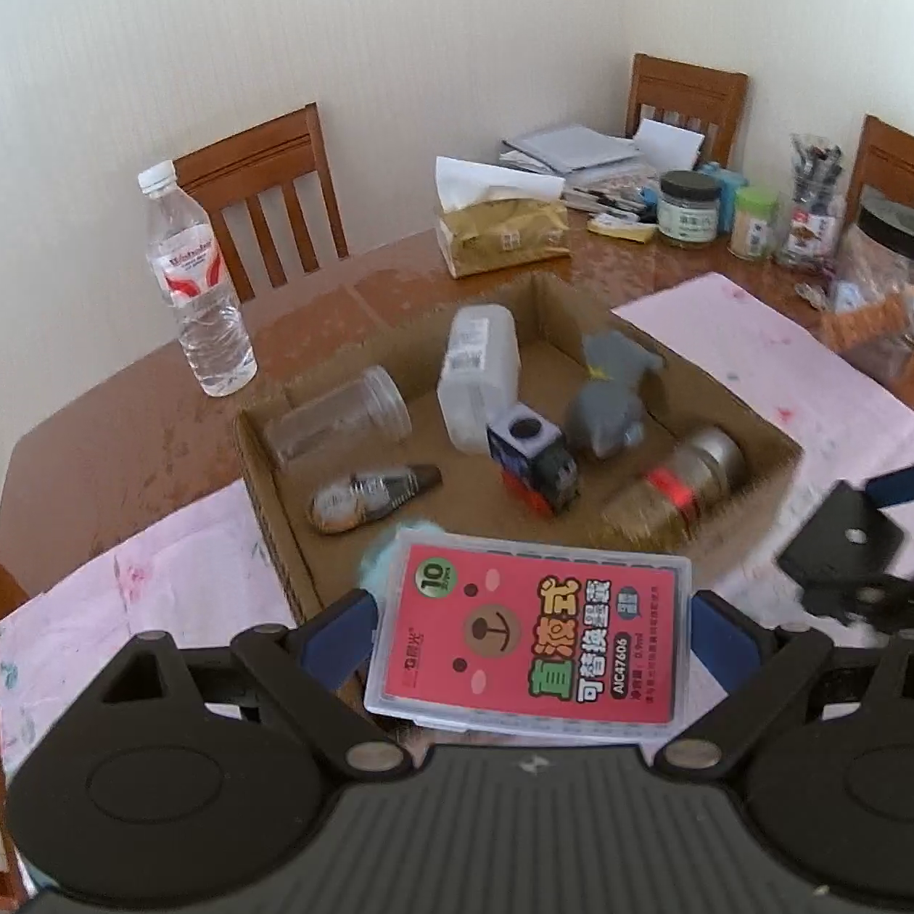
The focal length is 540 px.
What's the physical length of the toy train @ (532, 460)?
I make the toy train @ (532, 460) about 6.1 centimetres.
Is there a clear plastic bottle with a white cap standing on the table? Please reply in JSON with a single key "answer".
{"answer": "yes"}
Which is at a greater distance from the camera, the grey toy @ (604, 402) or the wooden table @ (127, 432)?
The wooden table is deeper.
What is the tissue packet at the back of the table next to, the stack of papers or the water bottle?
The tissue packet is next to the stack of papers.
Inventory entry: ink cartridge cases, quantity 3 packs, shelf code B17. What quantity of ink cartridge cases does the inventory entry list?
3 packs
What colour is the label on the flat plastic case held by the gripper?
The label is mostly pinkish red.
